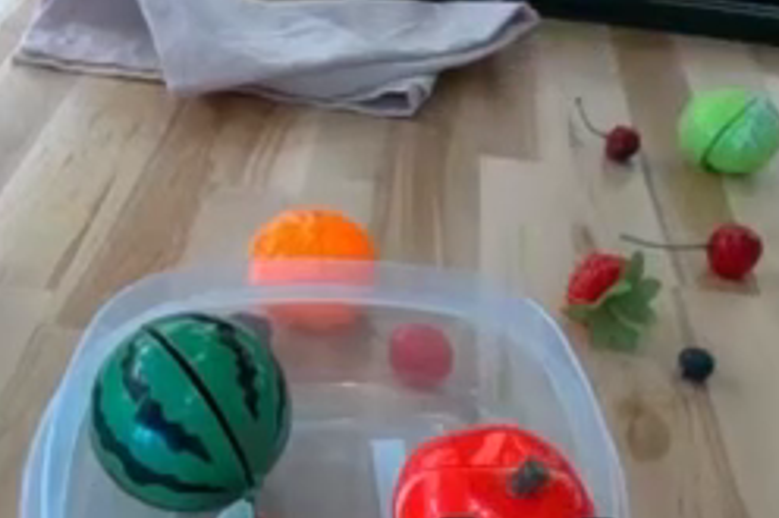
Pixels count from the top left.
**which of the striped green toy watermelon ball @ column 186, row 415 and the red ball @ column 419, row 343 does the camera see from farther away
[A] the striped green toy watermelon ball [B] the red ball**
B

**How wide is the striped green toy watermelon ball @ column 186, row 415 where the fingers would close on it?
[A] 0.4 inches [B] 2.3 inches [C] 1.3 inches [D] 0.7 inches**
B

**what's the real distance the red ball @ column 419, row 343 to the striped green toy watermelon ball @ column 186, row 415
[A] 8.7 inches [B] 4.5 inches [C] 1.2 inches [D] 2.3 inches**
B

